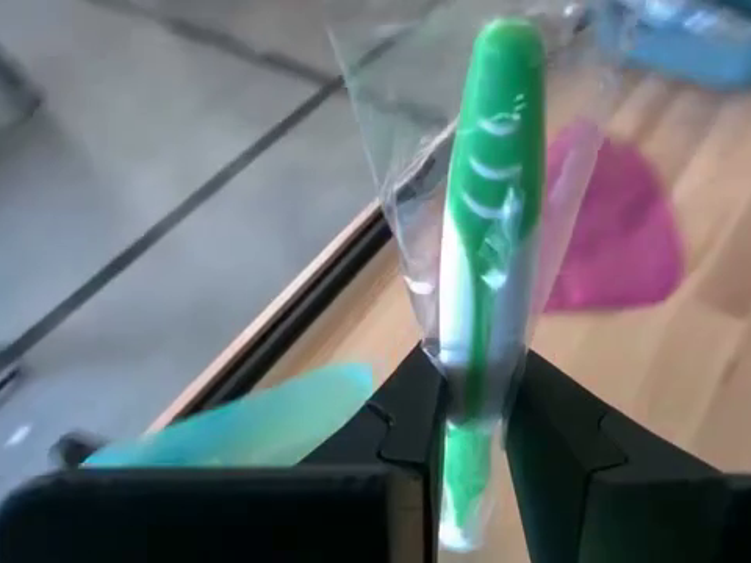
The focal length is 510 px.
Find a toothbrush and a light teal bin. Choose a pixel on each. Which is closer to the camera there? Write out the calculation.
Toothbrush: pixel (496, 157), depth ≈ 7.4 cm
Light teal bin: pixel (726, 63), depth ≈ 48.3 cm
Comparison: 7.4 < 48.3
Closer to the camera: toothbrush
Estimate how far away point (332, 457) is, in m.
0.06
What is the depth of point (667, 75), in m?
0.53
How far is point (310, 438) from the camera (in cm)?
34.5
